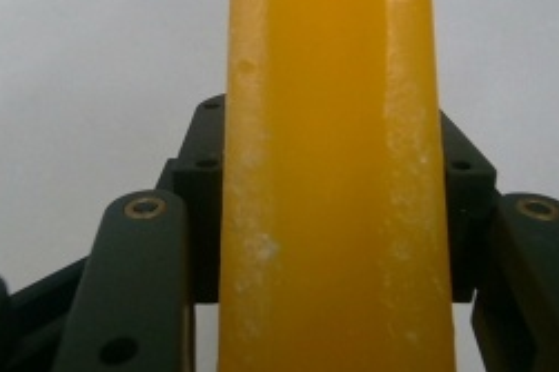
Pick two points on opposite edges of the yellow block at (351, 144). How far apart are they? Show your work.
Actual span ≈ 3.3 cm
Edges: (228, 144), (439, 144)
Span in the image = 439 − 228 = 211 px
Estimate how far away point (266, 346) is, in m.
0.068
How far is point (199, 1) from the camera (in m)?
0.216
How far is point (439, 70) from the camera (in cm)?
21.8
